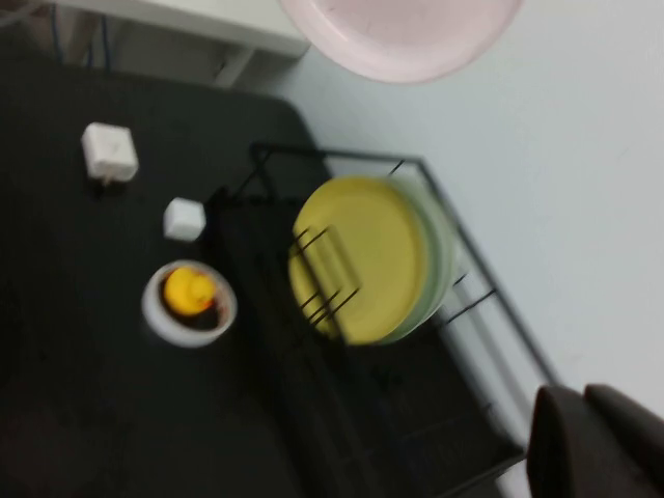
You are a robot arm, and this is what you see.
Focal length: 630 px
What distance is there between the spot at 286,338 and the spot at 498,477?
[a] 120.7cm
[b] 33.3cm
[c] 63.4cm
b
Which object has the greater depth, the spot at 324,458 or the spot at 566,279?
[a] the spot at 566,279
[b] the spot at 324,458
a
please estimate depth for the spot at 498,477
[a] 124.1cm
[b] 50.5cm
[c] 79.2cm
c
What is the distance between the camera and the spot at 286,338?
[a] 69.1cm
[b] 148.7cm
a
